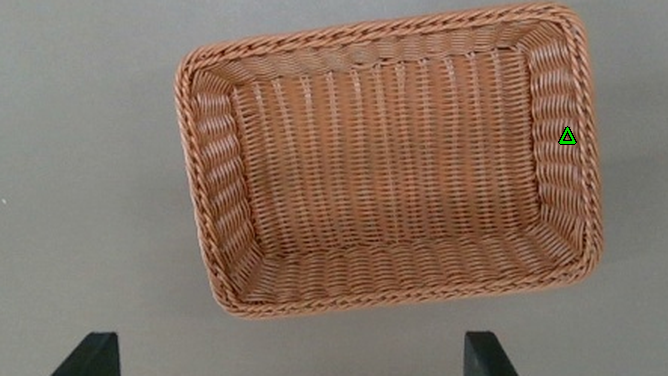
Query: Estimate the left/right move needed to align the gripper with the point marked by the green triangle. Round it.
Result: 9 inches to the right, approximately.
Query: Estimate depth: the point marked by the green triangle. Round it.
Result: About 20 inches from the camera.
